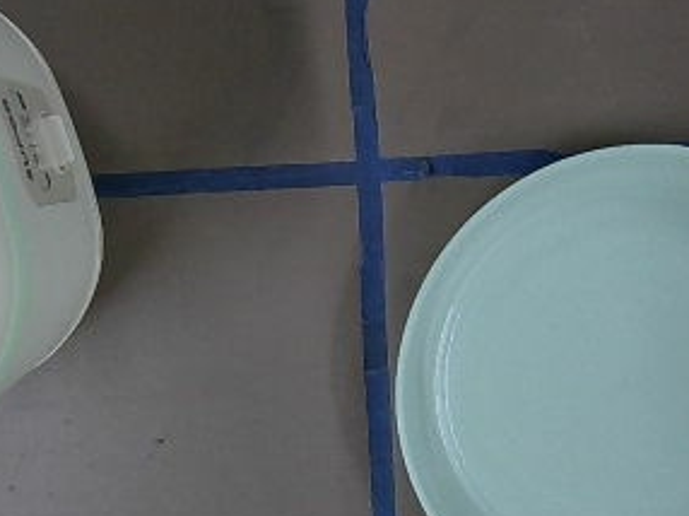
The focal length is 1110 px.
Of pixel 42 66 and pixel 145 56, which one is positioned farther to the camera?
pixel 145 56

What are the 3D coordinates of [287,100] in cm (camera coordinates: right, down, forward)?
(-2.4, -6.7, 46.7)

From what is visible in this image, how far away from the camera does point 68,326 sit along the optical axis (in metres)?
0.412

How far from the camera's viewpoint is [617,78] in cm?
46.3

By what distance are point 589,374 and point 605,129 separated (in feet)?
0.339

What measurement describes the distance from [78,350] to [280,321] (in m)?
0.088

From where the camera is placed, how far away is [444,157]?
1.536 feet

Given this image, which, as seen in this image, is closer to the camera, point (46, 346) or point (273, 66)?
point (46, 346)

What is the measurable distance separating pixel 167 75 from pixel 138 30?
23 mm

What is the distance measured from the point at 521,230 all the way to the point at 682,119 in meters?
0.084

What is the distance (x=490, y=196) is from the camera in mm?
470

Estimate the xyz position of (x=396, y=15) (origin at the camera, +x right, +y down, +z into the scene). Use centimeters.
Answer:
(2.2, -10.1, 46.2)

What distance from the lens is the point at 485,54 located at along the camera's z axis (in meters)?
0.463

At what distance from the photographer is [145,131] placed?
470 millimetres

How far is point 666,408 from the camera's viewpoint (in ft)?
1.545

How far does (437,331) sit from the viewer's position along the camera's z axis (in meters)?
0.461

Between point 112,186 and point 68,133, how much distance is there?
0.187 ft

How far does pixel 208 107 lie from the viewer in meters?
0.468

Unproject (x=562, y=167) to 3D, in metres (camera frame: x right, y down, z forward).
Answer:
(0.088, -0.036, 0.447)

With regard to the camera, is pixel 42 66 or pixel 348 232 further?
pixel 348 232

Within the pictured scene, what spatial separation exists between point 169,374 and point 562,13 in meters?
0.226
